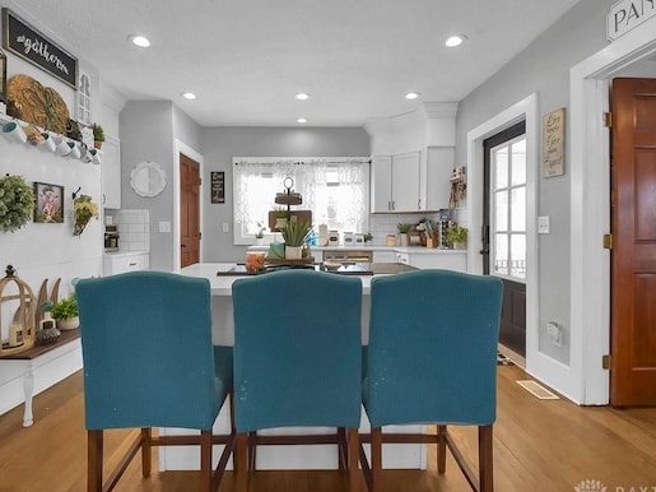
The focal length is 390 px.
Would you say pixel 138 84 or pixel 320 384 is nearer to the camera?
pixel 320 384

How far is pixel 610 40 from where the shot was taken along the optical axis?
92.9 inches

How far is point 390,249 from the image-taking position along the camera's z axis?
5013 mm

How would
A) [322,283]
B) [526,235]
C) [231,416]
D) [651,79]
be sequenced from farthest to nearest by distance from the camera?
[526,235], [651,79], [231,416], [322,283]

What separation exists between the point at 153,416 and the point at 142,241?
3.38 metres

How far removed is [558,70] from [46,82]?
3.73 metres

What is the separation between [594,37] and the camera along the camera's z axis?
249 cm

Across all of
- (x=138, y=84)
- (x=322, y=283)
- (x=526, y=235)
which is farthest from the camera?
(x=138, y=84)

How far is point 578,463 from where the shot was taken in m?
2.01

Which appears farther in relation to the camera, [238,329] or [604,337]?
[604,337]

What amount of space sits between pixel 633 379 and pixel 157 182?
14.7ft

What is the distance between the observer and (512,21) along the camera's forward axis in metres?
2.81

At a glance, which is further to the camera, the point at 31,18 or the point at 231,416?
the point at 31,18

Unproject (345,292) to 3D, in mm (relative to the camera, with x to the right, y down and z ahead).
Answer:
(57, 155, 1311)

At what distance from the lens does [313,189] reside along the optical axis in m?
5.52

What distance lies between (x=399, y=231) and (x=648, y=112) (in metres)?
3.08

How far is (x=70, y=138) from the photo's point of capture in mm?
2949

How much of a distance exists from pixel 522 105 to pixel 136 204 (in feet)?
13.0

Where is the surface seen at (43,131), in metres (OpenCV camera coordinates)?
(-1.98, -0.80, 2.60)

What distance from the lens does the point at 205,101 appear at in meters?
4.33

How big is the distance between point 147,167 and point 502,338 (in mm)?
4196

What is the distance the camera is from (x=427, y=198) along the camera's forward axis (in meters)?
4.82

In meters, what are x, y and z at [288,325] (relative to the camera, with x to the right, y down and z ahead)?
(-0.14, 0.27, 1.31)
